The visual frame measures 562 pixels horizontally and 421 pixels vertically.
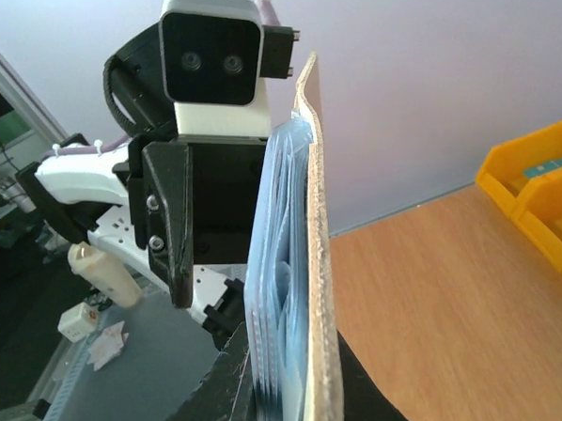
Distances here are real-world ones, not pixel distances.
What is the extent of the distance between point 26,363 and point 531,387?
9.677 ft

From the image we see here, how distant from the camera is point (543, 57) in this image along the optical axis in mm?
627

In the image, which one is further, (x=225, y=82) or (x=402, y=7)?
(x=402, y=7)

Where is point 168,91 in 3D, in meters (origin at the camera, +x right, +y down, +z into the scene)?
(-0.052, -0.055, 0.171)

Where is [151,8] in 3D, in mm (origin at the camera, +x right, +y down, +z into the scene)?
(-203, -317, 577)

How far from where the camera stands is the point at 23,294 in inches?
131.53

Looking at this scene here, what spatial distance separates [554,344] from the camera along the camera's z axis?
1.379ft

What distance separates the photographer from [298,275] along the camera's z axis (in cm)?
6.6

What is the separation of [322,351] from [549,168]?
70.8 centimetres

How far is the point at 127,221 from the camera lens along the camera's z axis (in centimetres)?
49.8

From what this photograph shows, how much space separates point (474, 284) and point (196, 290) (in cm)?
39.1

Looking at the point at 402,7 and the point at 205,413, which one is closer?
the point at 205,413

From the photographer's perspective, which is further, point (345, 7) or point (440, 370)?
point (345, 7)

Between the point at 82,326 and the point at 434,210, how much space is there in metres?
0.783

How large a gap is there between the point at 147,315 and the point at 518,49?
0.878 meters

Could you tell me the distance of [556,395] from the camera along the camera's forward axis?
38.3 cm

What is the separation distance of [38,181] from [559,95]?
0.853 m

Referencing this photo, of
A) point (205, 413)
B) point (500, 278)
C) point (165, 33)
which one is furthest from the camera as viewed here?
point (500, 278)

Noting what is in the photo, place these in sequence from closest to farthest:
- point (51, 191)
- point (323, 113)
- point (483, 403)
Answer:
point (483, 403) < point (51, 191) < point (323, 113)

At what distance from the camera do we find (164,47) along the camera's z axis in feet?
0.510

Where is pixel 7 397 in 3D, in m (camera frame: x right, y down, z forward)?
(-1.665, 1.140, 2.241)

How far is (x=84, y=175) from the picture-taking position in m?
0.389

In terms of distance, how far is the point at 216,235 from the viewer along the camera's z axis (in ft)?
0.638
